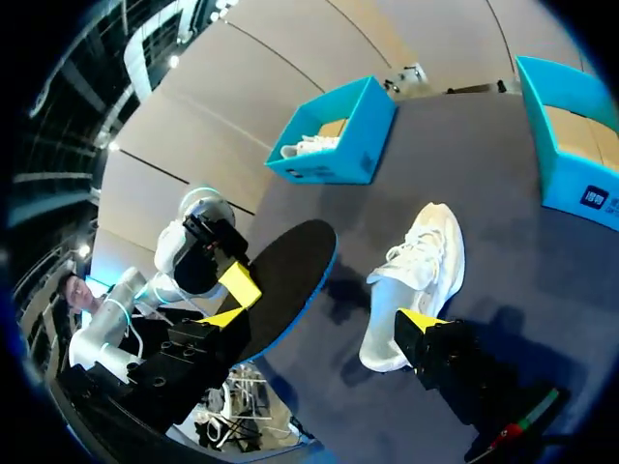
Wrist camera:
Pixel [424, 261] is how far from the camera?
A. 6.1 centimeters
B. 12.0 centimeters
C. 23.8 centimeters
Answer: C
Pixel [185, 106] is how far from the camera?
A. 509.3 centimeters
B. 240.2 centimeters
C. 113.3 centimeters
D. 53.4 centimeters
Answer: C
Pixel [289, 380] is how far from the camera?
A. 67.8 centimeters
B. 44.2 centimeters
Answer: B
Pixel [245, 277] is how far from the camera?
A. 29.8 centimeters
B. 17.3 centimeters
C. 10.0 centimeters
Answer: B
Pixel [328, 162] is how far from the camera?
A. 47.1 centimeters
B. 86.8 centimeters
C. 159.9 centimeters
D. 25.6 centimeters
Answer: A
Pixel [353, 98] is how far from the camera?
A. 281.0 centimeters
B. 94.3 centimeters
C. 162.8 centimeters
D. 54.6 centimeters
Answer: D
